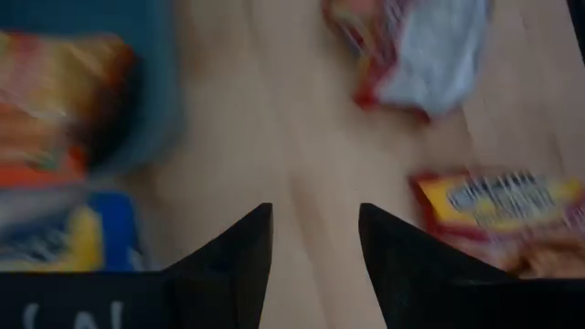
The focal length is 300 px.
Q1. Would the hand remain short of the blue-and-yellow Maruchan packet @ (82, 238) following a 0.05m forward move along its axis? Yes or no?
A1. no

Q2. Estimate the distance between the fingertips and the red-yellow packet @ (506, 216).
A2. 0.197m

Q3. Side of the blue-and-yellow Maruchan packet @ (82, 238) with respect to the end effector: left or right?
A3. left

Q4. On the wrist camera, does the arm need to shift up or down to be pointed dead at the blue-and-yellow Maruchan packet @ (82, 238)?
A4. down

